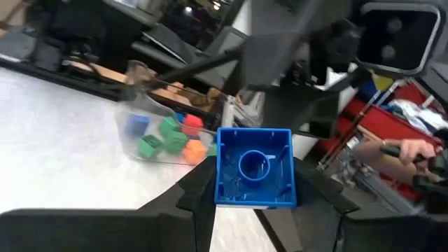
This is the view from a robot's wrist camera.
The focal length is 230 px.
Question: In the camera view, does sliding the green block @ x=150, y=144 away from the small blue block @ x=255, y=183 mean moving it right or left?
Answer: left

Question: If this photo were flipped vertically, top to bottom, would the small blue block @ x=255, y=183 be on the right or left side of the green block @ x=150, y=144?
Answer: right

